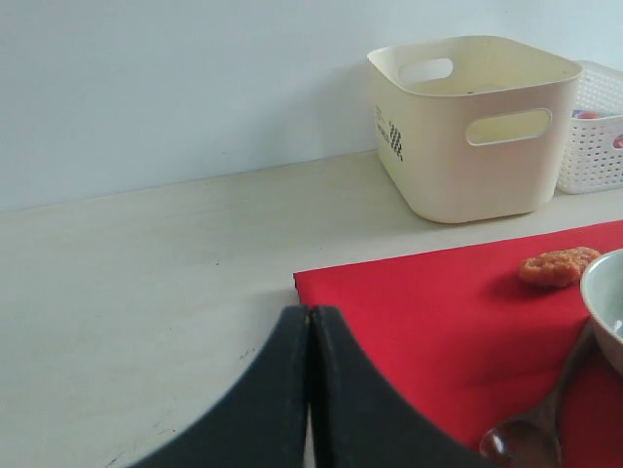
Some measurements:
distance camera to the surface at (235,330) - 41 cm.
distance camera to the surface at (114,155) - 66 cm.
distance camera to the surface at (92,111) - 63 cm.
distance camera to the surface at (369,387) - 8 cm.
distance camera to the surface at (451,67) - 69 cm.
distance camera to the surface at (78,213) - 65 cm.
